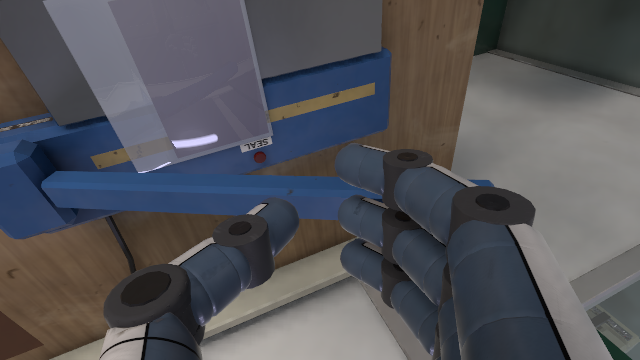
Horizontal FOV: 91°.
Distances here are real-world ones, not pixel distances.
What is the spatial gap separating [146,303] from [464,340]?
0.075 meters

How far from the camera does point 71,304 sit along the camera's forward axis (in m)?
0.489

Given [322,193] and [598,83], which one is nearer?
[322,193]

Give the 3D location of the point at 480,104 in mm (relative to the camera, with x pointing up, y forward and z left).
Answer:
(288, 1208, -612)

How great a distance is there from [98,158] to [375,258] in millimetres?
332

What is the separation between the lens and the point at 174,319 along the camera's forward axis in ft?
0.260

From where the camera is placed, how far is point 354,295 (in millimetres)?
623

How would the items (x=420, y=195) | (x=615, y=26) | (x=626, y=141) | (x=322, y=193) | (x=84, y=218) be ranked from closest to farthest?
(x=420, y=195) < (x=322, y=193) < (x=84, y=218) < (x=626, y=141) < (x=615, y=26)

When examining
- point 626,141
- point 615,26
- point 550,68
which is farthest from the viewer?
point 550,68

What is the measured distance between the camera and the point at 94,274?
47.7 cm

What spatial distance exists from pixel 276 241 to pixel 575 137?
1.187 m

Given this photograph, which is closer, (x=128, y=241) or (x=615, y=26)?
(x=128, y=241)

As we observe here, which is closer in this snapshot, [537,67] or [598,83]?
[598,83]

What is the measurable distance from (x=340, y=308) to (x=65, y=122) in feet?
1.676

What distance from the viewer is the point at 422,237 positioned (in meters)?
0.102

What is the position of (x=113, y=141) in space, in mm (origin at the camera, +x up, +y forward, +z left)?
(40, 331, 216)

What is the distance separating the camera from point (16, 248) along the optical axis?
0.411m

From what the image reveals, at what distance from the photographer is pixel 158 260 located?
0.509m

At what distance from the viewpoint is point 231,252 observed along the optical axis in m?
0.102

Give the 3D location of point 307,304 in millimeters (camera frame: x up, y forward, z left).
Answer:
(-243, 618, 24)

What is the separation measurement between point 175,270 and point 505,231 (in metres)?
0.087

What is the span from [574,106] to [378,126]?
42.32 inches

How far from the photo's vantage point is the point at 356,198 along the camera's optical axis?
5.08 inches
